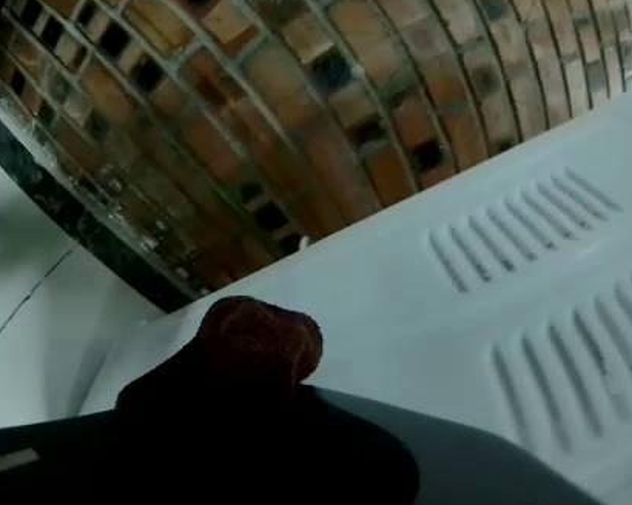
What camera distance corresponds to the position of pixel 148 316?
43.7 cm

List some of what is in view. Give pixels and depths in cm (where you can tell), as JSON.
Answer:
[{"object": "dark red cloth", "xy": [258, 342], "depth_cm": 8.9}, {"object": "vented panel", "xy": [561, 285]}]

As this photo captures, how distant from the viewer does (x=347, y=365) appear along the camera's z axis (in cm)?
11.6

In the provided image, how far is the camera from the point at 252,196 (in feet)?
1.104

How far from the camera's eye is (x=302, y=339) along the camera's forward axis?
102mm

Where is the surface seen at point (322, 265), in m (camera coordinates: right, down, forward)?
(0.006, 0.010, 0.184)

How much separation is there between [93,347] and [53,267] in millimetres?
184

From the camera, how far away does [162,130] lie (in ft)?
0.855

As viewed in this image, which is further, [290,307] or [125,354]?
[125,354]

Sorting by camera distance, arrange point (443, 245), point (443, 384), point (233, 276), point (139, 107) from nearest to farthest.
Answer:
point (443, 384), point (443, 245), point (139, 107), point (233, 276)

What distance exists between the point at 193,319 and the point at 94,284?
344 mm

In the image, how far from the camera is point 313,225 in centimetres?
37.4

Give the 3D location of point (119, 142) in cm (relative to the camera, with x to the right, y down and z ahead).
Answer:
(-28.6, -17.9, 25.7)

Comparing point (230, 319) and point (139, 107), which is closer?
point (230, 319)

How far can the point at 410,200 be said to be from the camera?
0.597 feet

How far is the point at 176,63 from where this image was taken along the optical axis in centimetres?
21.4

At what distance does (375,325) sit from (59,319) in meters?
0.515

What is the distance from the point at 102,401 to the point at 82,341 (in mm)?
160
